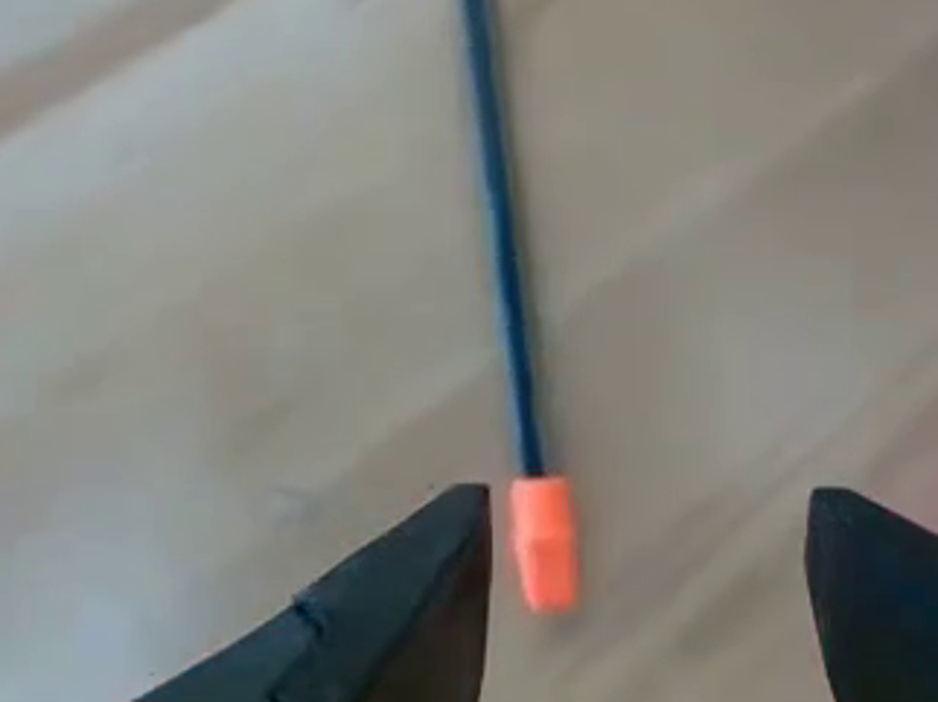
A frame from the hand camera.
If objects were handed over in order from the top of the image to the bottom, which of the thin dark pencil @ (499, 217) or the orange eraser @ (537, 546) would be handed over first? the thin dark pencil
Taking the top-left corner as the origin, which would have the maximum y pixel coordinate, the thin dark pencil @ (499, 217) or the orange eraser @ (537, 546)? the orange eraser
